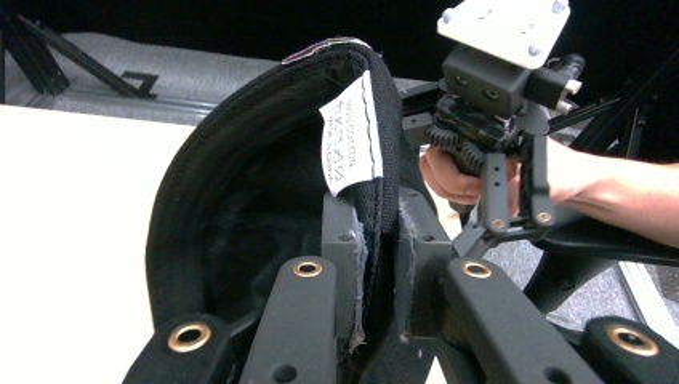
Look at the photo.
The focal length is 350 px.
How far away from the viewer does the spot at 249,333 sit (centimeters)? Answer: 6.1 cm.
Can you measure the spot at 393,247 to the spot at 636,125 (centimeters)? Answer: 167.3 cm.
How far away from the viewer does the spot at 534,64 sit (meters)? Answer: 0.165 m.
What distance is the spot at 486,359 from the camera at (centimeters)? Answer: 5.4 cm.
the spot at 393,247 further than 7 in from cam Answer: Nope.
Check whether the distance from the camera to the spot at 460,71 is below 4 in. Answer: Nope.
